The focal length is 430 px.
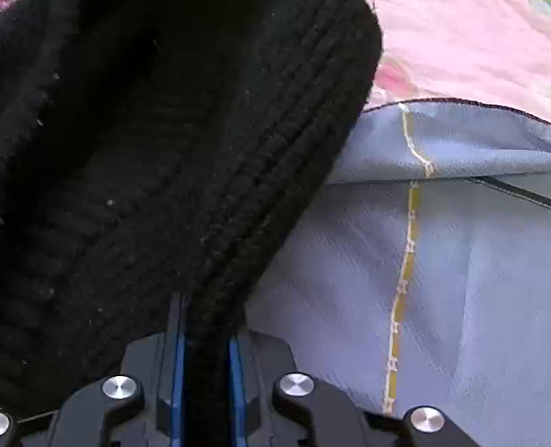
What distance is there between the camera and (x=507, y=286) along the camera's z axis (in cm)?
19.5

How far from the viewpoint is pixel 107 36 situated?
0.533 ft

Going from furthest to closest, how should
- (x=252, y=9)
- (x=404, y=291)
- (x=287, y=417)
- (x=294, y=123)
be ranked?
1. (x=404, y=291)
2. (x=252, y=9)
3. (x=294, y=123)
4. (x=287, y=417)

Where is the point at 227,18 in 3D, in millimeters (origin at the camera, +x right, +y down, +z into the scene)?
(-18, -86, 163)

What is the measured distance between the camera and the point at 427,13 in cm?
29.2

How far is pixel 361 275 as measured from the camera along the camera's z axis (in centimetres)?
18.8

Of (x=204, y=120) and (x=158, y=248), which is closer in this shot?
(x=158, y=248)

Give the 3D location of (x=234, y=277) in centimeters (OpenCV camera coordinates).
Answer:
(-1.1, 1.4, 11.3)

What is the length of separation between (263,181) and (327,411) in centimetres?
6.3

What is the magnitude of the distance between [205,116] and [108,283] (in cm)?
7.3

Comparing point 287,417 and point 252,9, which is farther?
point 252,9

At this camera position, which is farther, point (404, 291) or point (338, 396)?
point (404, 291)

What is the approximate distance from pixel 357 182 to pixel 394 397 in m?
0.103

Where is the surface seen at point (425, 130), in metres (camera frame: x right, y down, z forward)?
(0.079, -0.047, 0.209)

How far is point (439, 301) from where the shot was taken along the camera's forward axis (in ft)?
0.614

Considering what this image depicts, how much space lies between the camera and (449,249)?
0.655ft

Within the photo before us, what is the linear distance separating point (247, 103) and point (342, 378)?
0.114 m

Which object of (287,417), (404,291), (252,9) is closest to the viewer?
(287,417)

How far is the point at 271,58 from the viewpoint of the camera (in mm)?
120

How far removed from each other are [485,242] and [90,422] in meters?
0.201

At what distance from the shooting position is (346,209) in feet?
0.657

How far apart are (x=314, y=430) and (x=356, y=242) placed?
0.132 metres

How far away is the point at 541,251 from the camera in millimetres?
206
